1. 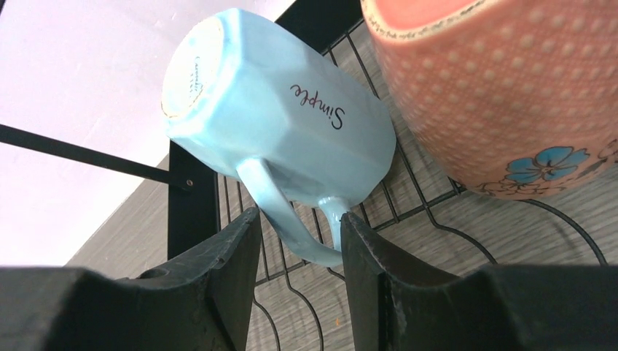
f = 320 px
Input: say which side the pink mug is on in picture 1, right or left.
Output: right
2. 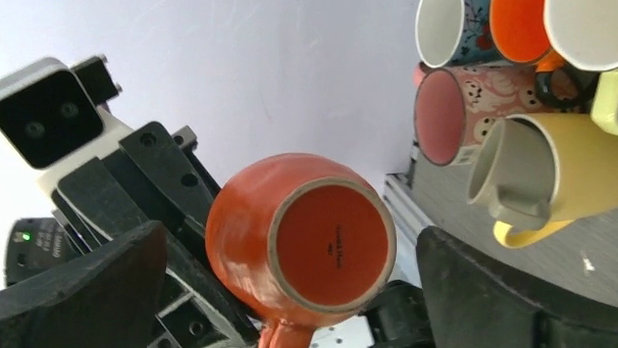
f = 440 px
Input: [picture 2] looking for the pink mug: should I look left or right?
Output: right
